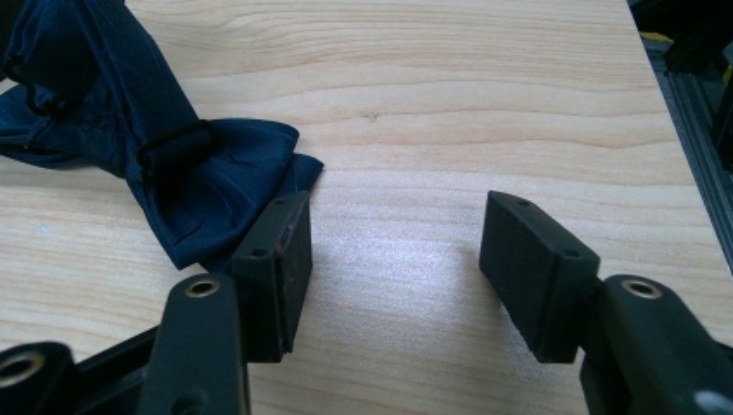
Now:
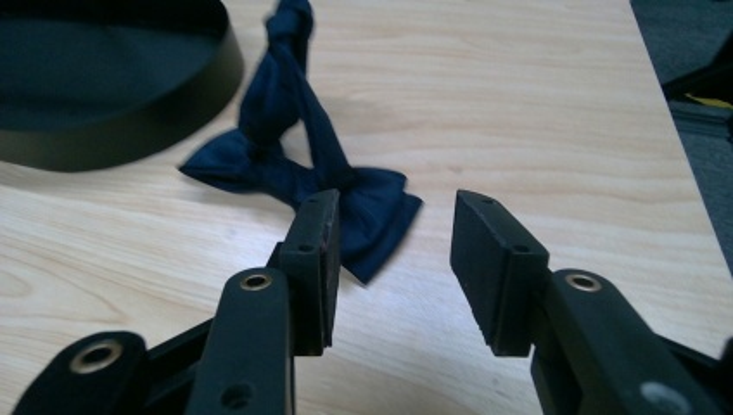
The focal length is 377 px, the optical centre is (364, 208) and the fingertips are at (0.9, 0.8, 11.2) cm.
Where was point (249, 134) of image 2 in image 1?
[30, 74]
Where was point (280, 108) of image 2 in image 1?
[63, 38]
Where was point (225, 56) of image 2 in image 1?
out of view
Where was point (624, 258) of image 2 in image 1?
[589, 225]
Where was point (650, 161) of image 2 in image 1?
[618, 94]
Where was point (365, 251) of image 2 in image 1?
[231, 244]
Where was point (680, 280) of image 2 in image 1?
[658, 251]
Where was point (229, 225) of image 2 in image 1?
[42, 219]
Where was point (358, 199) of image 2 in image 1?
[219, 168]
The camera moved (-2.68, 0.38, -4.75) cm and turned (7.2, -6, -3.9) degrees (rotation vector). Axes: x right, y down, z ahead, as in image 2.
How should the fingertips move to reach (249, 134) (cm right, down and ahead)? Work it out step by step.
In image 1: (30, 74)
Lens distortion: small
Corrected for the turn = (30, 74) rotated by (-7.2, 6, 3.9) degrees = (112, 115)
Parallax in x = 112 - 249 = -137 px
Pixels from centre = 112 - 364 = -252 px
Depth = (focal length * move right - pixels from centre * move ahead) / parallax = (377 * (-2.68) - (-252) * (-4.75)) / (-137) = (-1010.36 - 1197) / (-137) = -2207.36 / (-137) = 16.1 cm
Right of the camera = (x - centre x) * depth / focal length = (249 - 364) * 16.1 / 377 = -4.9 cm
Down from the camera = (y - centre y) * depth / focal length = (134 - 208) * 16.1 / 377 = -3.2 cm
From the fingertips = (right, down, depth) - fingertips = (-4.9, -3.2, 16.1) - (0.9, 0.8, 11.2) = (-5.8, -4.0, 4.9) cm
Would closing now pinch that exact spot? no
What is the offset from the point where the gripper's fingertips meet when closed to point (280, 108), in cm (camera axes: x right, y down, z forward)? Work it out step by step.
In image 1: (63, 38)
Lens distortion: small
Corrected for the turn = (63, 38) rotated by (-7.2, 6, 3.9) degrees = (144, 85)
Parallax in x = 144 - 280 = -136 px
Pixels from centre = 144 - 364 = -220 px
Depth = (focal length * move right - pixels from centre * move ahead) / parallax = (377 * (-2.68) - (-220) * (-4.75)) / (-136) = (-1010.36 - 1045) / (-136) = -2055.36 / (-136) = 15.1 cm
Right of the camera = (x - centre x) * depth / focal length = (280 - 364) * 15.1 / 377 = -3.4 cm
Down from the camera = (y - centre y) * depth / focal length = (108 - 208) * 15.1 / 377 = -4.0 cm
From the fingertips = (right, down, depth) - fingertips = (-3.4, -4.0, 15.1) - (0.9, 0.8, 11.2) = (-4.3, -4.8, 3.9) cm
Would closing now pinch that exact spot? no
